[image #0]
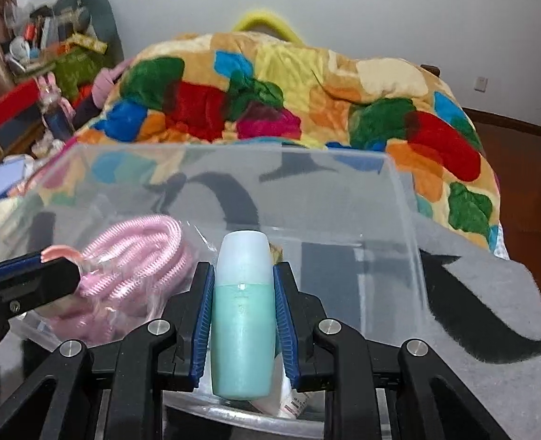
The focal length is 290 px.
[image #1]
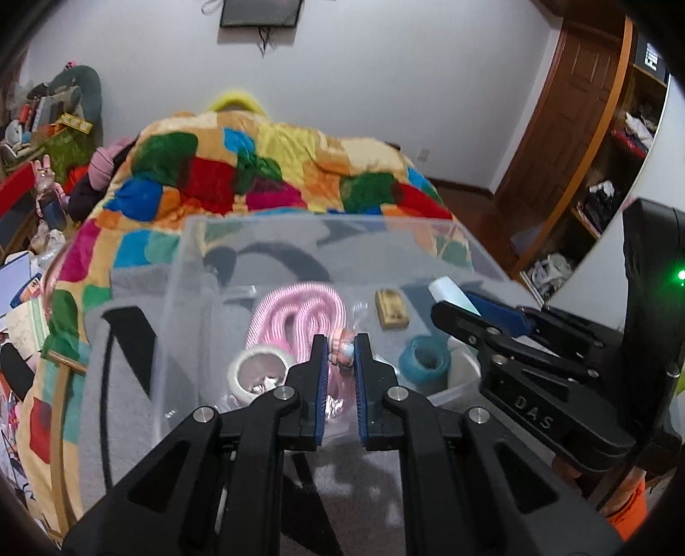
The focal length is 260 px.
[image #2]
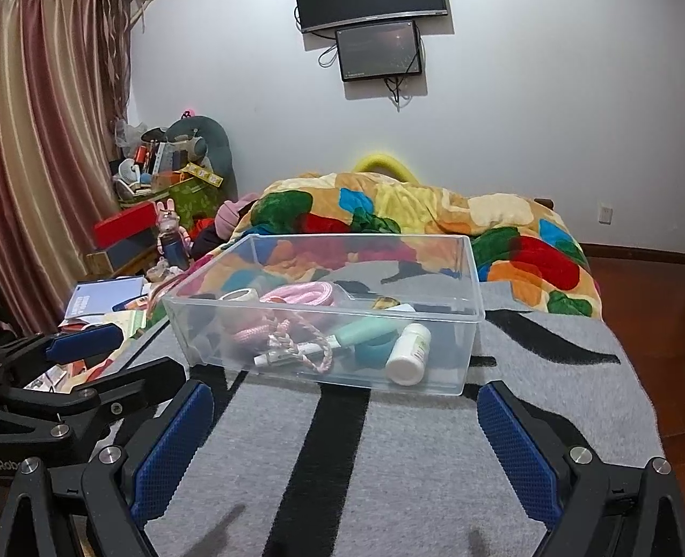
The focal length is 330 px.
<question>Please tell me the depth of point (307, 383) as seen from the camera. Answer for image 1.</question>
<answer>87 mm</answer>
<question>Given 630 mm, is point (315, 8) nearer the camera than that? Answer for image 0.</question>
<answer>No</answer>
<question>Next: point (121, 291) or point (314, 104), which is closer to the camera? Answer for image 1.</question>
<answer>Point (121, 291)</answer>
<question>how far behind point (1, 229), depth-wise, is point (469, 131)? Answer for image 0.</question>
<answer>383 mm</answer>
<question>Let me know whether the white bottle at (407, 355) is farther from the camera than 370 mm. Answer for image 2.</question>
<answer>No</answer>
